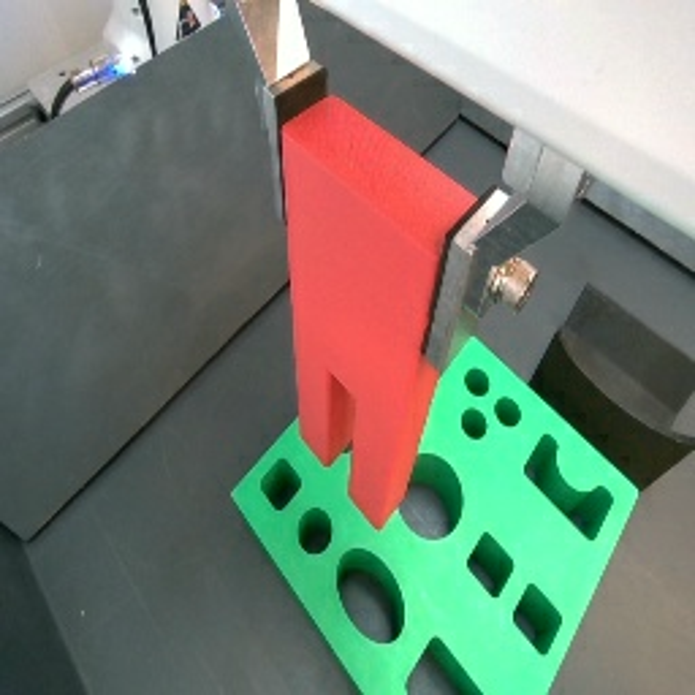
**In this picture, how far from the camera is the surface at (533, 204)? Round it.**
Looking through the camera, the surface at (533, 204) is about 4 inches away.

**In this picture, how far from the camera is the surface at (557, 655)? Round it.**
Looking through the camera, the surface at (557, 655) is about 11 inches away.

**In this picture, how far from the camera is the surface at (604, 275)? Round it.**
Looking through the camera, the surface at (604, 275) is about 19 inches away.

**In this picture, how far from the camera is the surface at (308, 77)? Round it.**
Looking through the camera, the surface at (308, 77) is about 5 inches away.

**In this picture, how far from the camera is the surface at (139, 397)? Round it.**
Looking through the camera, the surface at (139, 397) is about 16 inches away.

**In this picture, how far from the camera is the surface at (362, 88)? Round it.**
Looking through the camera, the surface at (362, 88) is about 20 inches away.

